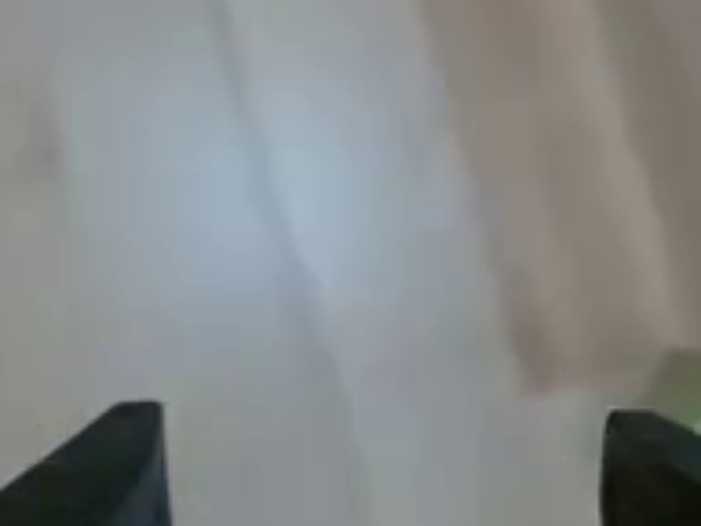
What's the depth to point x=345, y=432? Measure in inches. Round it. Depth: 10 in.
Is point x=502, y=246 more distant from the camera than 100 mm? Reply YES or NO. YES
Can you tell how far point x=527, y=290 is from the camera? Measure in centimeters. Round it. Maybe 27 cm.
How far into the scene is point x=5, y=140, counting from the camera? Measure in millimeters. Looks like 240 mm.
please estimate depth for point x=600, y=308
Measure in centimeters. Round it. Roughly 28 cm.
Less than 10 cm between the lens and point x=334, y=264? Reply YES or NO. NO
